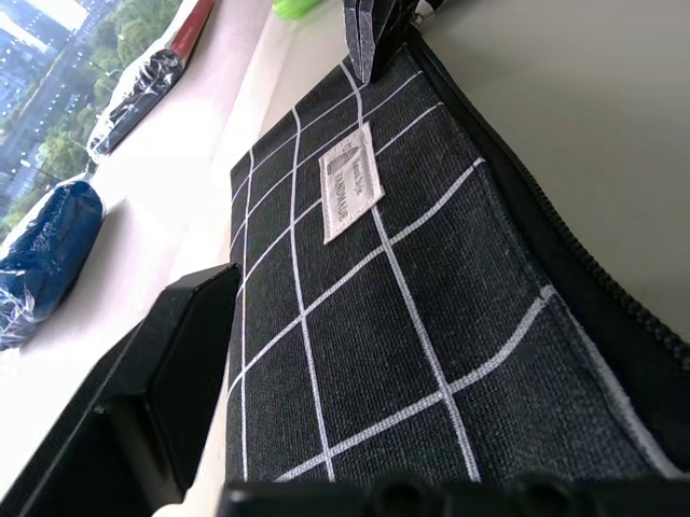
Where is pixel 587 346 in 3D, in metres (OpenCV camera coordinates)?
(0.044, 0.016, 0.076)

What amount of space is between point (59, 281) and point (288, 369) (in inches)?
13.87

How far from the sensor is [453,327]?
0.098 metres

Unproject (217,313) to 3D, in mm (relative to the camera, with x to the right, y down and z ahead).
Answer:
(-25, 11, 85)

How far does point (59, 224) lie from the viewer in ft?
1.299

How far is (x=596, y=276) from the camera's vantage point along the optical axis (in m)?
0.085

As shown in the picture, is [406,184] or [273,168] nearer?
[406,184]

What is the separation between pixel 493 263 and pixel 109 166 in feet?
1.844

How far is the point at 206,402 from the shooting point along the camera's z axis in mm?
76

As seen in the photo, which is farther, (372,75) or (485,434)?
(372,75)

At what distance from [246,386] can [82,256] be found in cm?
34.8

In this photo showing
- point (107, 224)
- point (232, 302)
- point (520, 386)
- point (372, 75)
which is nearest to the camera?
point (520, 386)

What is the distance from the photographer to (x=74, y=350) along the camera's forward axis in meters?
0.323

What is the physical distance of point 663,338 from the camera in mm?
69

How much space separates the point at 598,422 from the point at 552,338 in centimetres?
1.7

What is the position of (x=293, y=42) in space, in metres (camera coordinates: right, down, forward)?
(-0.038, -0.163, 0.315)

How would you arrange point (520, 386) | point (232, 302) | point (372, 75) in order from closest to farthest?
point (520, 386) → point (232, 302) → point (372, 75)

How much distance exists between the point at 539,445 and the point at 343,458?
4.9 cm

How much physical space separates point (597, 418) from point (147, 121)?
53.9 centimetres

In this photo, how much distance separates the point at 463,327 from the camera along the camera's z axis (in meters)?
0.097

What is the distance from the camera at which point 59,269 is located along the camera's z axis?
0.383 m

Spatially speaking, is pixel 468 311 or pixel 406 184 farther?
pixel 406 184

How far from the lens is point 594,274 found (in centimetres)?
8.5
